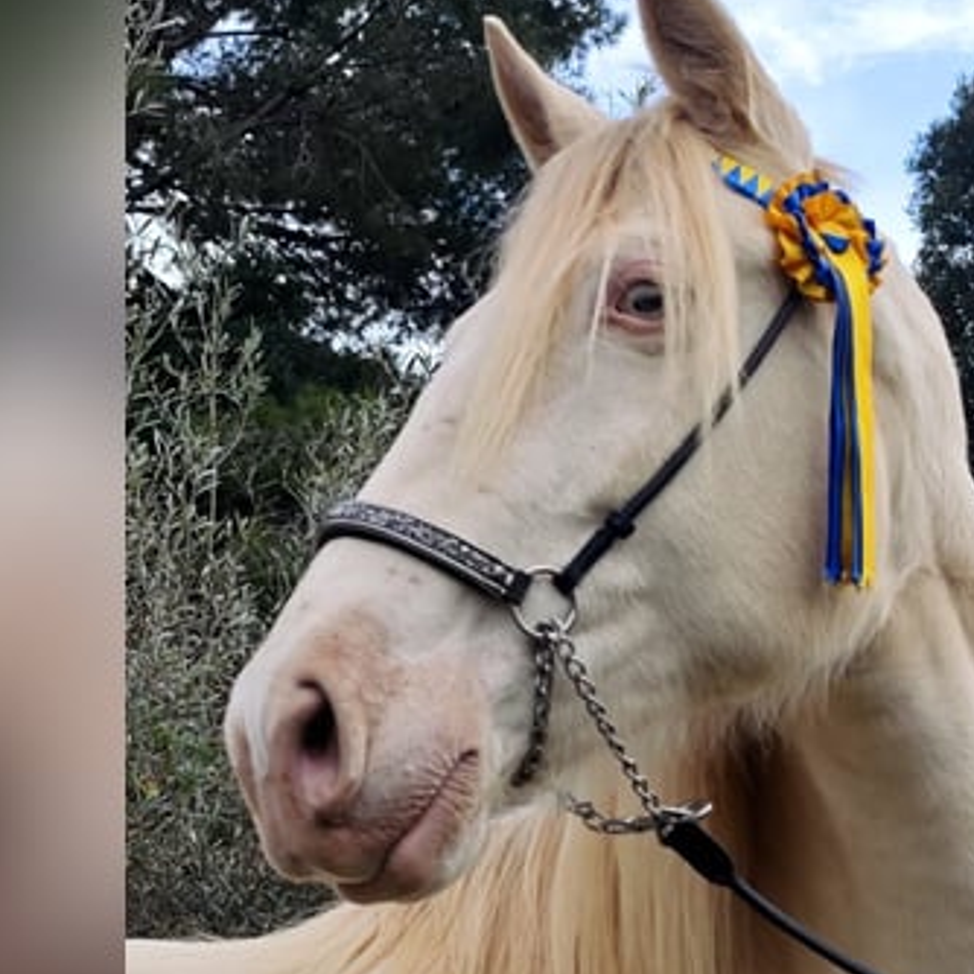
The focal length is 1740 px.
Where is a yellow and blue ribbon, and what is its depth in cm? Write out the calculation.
Location: (850, 284)
Edges: (806, 173), (870, 584)
Size in pixels = sqrt((870 - 806)^2 + (584 - 173)^2) = 416 px
True size: about 27.7 cm
Distance from the camera = focal length * true size / size in pixels = 1740 * 27.7 / 416 = 115.9 cm
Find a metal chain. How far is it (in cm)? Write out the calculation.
Location: (608, 733)
Edges: (532, 628), (651, 832)
Size in pixels = sqrt((651 - 532)^2 + (832 - 628)^2) = 236 px
True size: about 14.7 cm
Distance from the camera = focal length * true size / size in pixels = 1740 * 14.7 / 236 = 108.4 cm
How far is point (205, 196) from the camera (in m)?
1.405
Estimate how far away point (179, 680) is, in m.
1.451
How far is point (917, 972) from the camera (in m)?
1.231
